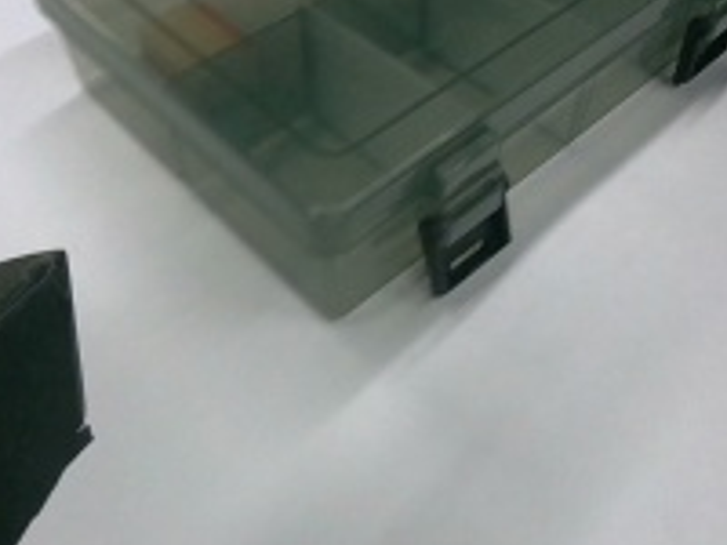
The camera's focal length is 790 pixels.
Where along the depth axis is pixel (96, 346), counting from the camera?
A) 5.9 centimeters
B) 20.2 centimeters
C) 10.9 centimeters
B
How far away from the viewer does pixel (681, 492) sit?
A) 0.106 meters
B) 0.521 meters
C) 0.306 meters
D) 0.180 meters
D
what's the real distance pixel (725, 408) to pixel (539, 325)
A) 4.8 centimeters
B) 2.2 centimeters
A
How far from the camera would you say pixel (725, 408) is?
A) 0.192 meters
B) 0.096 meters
A
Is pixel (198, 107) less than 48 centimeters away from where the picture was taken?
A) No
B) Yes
B
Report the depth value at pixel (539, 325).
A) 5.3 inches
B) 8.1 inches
B
